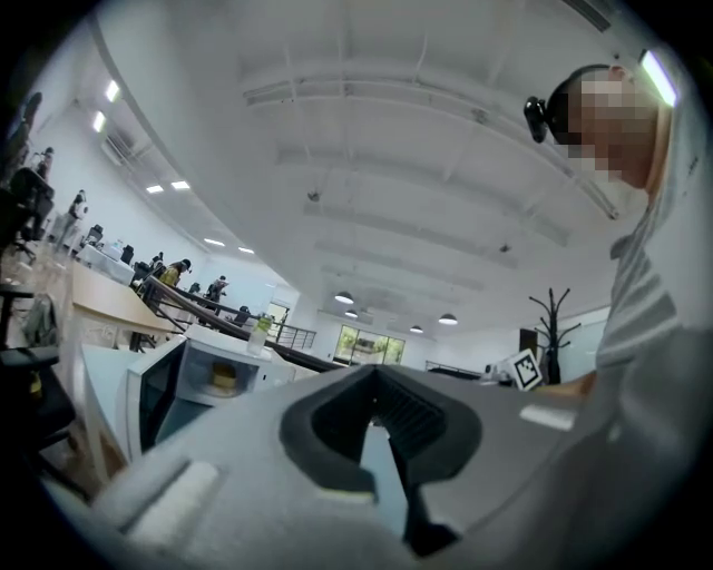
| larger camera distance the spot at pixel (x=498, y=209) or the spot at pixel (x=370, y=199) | the spot at pixel (x=370, y=199) |
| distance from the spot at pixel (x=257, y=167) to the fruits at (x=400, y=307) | no fruits in this image |
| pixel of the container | (x=223, y=380) |
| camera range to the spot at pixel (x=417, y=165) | 232 centimeters |
